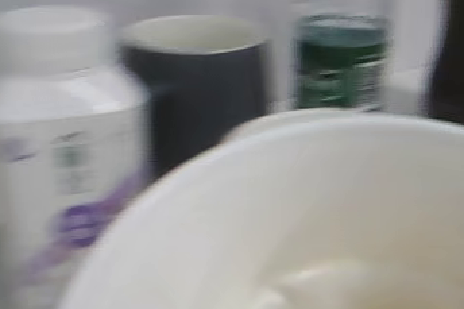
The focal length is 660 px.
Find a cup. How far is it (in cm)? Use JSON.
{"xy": [200, 64], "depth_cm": 34.0}
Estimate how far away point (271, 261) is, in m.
0.11
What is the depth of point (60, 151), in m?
0.24
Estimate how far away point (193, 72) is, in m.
0.34
